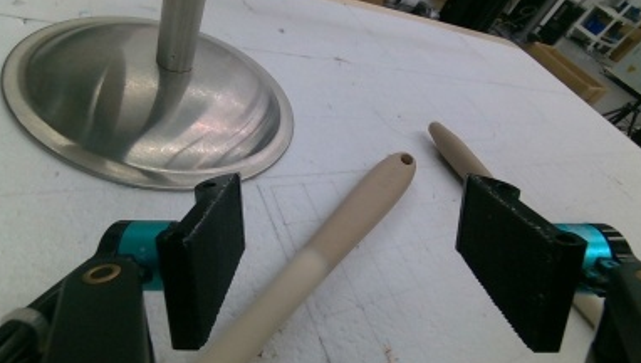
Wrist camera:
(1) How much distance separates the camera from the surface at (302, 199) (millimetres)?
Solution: around 190 mm
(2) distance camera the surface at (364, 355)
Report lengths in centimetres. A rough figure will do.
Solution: around 15 cm
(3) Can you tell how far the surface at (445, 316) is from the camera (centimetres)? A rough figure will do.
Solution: around 17 cm
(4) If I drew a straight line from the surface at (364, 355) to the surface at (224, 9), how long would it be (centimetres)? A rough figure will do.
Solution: around 28 cm
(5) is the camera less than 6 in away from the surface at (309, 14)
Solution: no
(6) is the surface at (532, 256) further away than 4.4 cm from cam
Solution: yes
